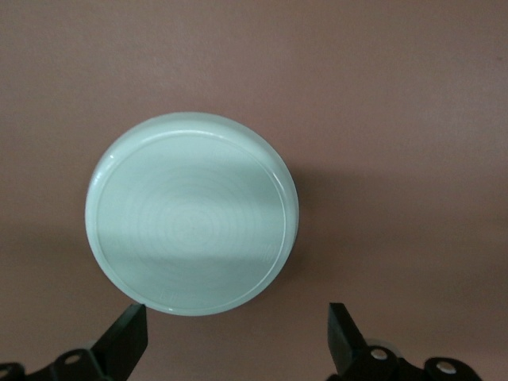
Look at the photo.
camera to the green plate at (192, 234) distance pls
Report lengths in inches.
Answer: 10.1 inches.
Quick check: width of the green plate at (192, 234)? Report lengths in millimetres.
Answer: About 176 millimetres.
